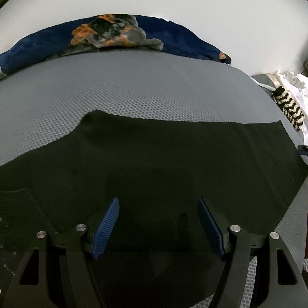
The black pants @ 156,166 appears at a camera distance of 16.4 cm.
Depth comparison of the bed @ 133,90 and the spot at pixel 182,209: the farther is the bed @ 133,90.
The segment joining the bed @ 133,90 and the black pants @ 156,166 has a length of 16.0 cm.
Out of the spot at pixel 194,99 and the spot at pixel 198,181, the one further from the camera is the spot at pixel 194,99.
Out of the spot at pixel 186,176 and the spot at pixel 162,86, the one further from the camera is the spot at pixel 162,86.
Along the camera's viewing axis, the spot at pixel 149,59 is 34.6 cm out.
